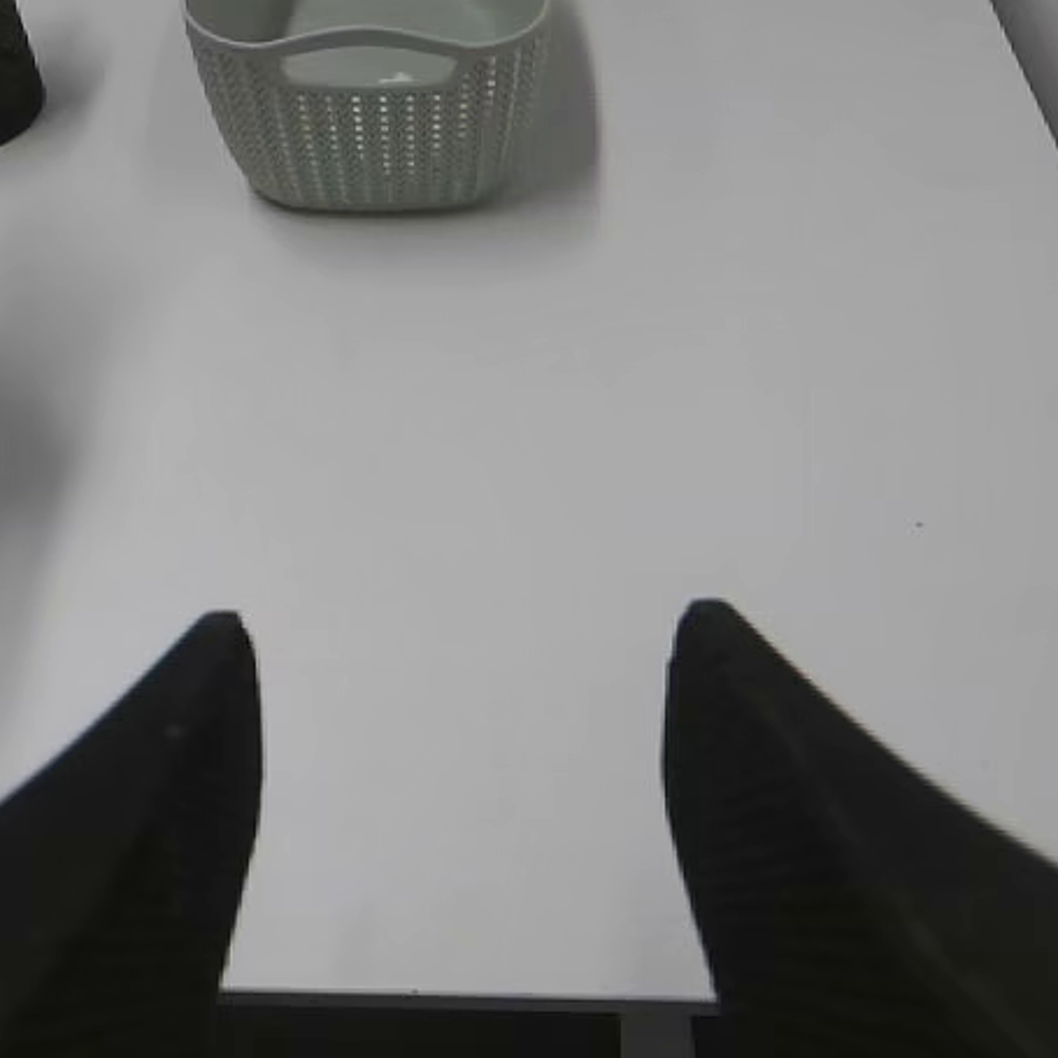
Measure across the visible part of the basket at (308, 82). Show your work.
Real span ~ 13.0 cm
Edges: (203, 76), (540, 76)
Span in pixels = 540 - 203 = 337 px
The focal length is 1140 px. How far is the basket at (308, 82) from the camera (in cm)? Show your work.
Distance from the camera = focal length * real span / span in pixels = 1140 * 13.0 / 337 = 44.0 cm
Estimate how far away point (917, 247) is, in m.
0.476
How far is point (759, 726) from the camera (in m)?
0.092
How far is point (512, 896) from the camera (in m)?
0.315
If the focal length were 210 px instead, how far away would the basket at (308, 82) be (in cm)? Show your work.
Distance from the camera = focal length * real span / span in pixels = 210 * 13.0 / 337 = 8.1 cm
